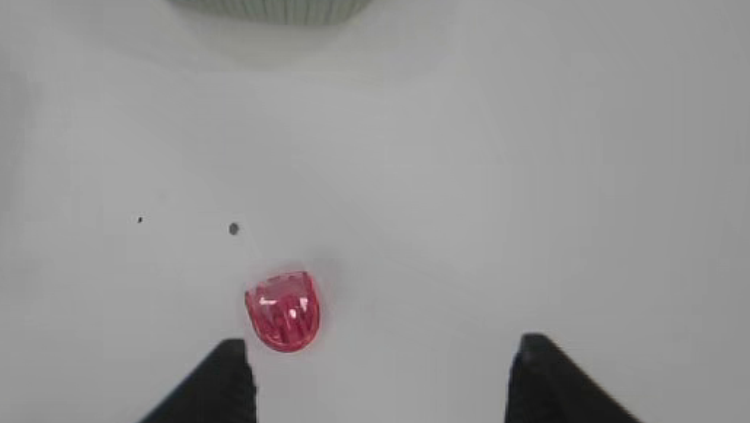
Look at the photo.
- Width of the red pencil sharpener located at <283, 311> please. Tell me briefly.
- Measured across, the red pencil sharpener located at <283, 311> comes to 3.7 centimetres.
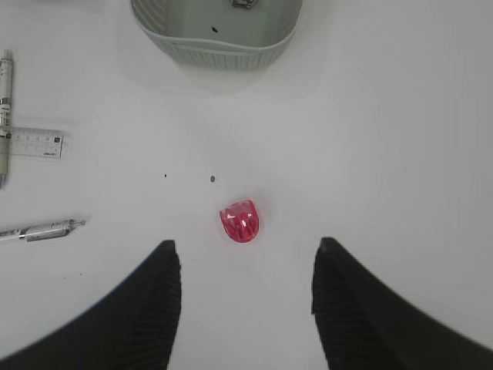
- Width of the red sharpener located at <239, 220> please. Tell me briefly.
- Measured across, the red sharpener located at <239, 220> comes to 3.7 centimetres.
